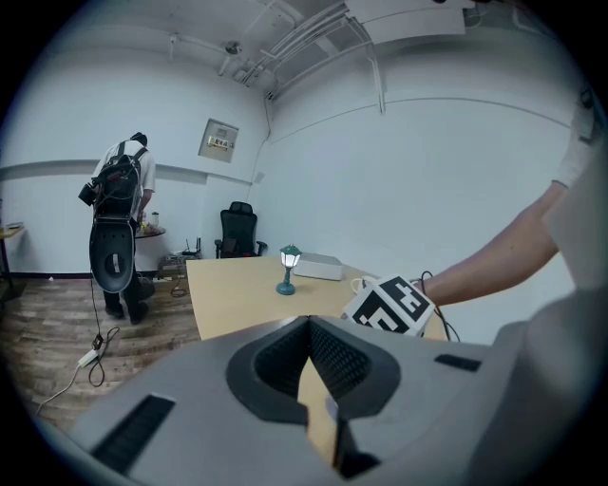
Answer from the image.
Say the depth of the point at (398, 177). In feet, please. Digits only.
2.7

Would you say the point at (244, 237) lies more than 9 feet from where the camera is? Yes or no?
No

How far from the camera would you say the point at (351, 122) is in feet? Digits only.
3.3

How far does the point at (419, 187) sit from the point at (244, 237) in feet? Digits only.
6.6

